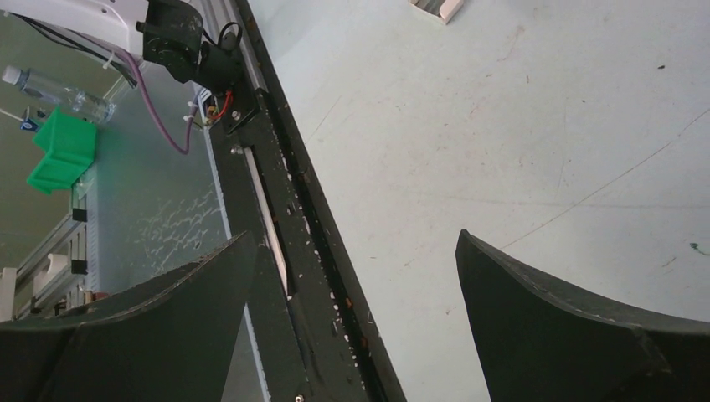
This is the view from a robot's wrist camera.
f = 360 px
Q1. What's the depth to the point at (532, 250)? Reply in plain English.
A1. In this image, the depth of the point at (532, 250) is roughly 30 centimetres.

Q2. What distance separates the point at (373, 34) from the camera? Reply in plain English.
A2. The camera's distance to the point at (373, 34) comes out to 45 centimetres.

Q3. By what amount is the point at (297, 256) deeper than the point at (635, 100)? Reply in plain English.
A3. The additional distance from the camera to the point at (297, 256), beyond the point at (635, 100), is 14 centimetres.

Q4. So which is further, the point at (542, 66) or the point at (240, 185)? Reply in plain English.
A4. When the point at (542, 66) and the point at (240, 185) are compared by camera distance, the farther is the point at (240, 185).

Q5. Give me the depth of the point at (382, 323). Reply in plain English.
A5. The point at (382, 323) appears at a camera distance of 35 centimetres.

